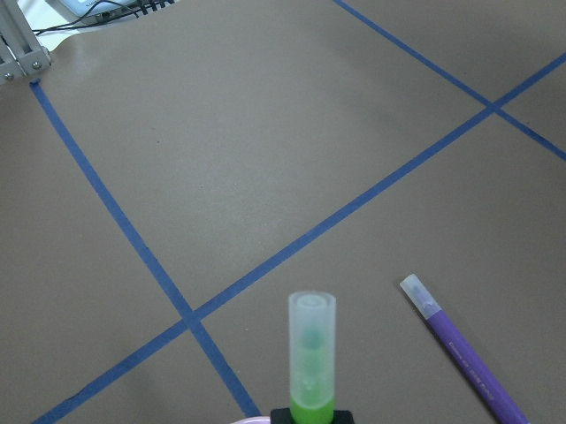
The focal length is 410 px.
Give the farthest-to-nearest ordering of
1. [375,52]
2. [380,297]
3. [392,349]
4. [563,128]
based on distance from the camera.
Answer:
[375,52] → [563,128] → [380,297] → [392,349]

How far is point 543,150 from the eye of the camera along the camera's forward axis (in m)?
0.43

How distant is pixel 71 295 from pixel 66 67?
11.87 inches

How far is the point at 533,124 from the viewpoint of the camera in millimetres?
451

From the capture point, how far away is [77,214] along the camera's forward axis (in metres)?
0.39

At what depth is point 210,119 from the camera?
451mm

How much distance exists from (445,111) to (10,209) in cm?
46.0

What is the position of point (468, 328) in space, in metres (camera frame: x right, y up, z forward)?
(0.149, -0.092, 0.330)

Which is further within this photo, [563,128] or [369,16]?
[369,16]

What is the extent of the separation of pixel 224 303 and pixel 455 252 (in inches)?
8.21

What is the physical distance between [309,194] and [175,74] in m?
0.23

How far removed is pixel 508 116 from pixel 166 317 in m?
0.41

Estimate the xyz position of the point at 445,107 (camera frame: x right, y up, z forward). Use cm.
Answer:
(18.4, 12.1, 46.5)

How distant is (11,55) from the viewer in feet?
1.50

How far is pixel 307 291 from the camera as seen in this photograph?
0.35 m

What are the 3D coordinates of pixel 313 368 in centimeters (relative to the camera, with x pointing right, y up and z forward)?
(1.1, -5.4, 14.2)

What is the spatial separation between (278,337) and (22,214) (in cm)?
26.7

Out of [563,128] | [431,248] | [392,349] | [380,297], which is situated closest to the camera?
[392,349]

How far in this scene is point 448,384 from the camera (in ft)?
1.00

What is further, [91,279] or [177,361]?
[91,279]

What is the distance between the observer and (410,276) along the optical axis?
342mm

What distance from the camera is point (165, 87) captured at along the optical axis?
47.9 centimetres

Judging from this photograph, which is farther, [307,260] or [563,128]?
[563,128]
